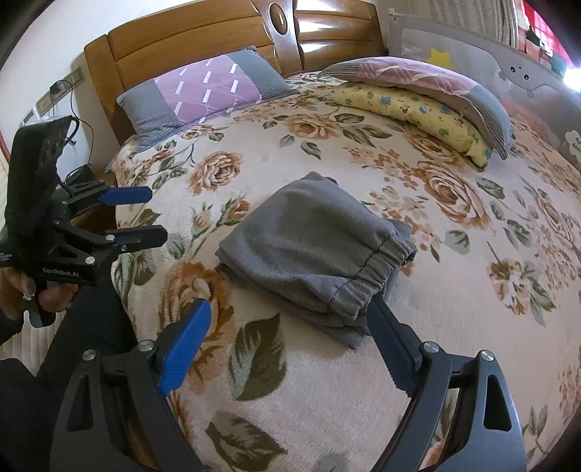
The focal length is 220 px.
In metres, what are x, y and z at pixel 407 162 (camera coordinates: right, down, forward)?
(0.233, -0.151, 0.376)

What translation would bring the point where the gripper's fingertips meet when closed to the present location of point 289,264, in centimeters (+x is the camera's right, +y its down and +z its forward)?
(0.0, -1.3, 8.0)

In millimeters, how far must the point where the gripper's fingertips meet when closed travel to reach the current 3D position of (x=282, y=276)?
64

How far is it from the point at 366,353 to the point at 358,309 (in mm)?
56

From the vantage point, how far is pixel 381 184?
1.122 ft

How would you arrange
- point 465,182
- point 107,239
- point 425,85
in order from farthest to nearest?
point 425,85, point 465,182, point 107,239

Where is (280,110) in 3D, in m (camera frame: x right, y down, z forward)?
(-0.024, -0.406, 0.624)

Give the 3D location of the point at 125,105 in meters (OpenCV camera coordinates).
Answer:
(-0.609, -0.503, 0.553)

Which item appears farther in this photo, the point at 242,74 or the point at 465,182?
the point at 242,74

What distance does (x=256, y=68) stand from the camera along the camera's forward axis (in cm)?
70.1

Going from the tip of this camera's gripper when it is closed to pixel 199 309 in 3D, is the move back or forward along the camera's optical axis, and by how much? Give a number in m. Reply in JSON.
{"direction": "back", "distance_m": 0.024}

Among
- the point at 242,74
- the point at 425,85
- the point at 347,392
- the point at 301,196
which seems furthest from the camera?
the point at 242,74

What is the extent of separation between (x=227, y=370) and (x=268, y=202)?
19.0 centimetres

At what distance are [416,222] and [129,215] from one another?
1.741 feet

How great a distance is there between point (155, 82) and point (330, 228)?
848 mm

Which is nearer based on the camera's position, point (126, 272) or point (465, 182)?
point (126, 272)

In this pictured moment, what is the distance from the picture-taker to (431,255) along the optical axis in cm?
24.0

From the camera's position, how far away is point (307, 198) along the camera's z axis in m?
0.240

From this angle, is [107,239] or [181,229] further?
[181,229]

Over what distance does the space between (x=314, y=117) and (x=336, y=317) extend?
1.776 feet

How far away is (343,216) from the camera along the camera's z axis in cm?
21.1

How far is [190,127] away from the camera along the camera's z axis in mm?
617

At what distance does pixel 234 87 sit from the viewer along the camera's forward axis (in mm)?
654

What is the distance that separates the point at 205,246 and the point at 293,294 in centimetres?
15.7

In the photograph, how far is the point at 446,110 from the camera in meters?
0.362

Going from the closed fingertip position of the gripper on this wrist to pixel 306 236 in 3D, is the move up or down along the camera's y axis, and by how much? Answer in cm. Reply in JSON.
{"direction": "up", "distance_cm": 4.0}

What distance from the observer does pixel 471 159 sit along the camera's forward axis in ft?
1.189
